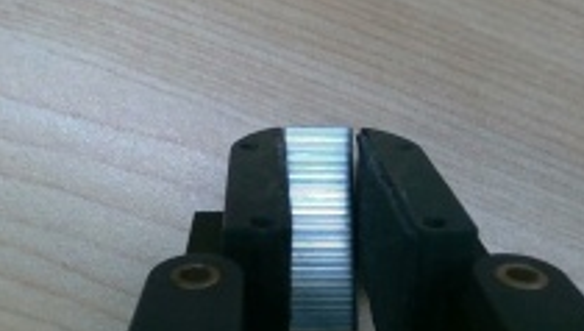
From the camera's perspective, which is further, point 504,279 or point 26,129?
point 26,129

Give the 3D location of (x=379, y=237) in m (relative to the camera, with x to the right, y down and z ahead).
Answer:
(0.012, 0.010, 0.085)

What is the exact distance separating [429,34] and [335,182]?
47 millimetres

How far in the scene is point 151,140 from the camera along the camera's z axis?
0.119m

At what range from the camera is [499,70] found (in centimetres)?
12.2

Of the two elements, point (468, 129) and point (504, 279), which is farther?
point (468, 129)

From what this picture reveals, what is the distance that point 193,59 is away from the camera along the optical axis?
0.402 feet

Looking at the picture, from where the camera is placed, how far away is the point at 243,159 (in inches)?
3.51

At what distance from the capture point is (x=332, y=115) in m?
0.120

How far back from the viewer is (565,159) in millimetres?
118

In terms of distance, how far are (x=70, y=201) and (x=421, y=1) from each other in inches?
3.21

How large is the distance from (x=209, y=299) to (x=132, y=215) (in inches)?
2.13

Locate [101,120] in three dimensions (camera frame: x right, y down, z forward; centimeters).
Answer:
(-3.8, -0.9, 12.0)

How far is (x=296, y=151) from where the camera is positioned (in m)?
0.095

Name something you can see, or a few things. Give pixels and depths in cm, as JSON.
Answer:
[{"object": "staple strip", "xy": [321, 232], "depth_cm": 9.3}]

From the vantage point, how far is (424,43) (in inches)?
4.86

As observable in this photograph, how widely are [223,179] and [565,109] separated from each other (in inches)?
2.70
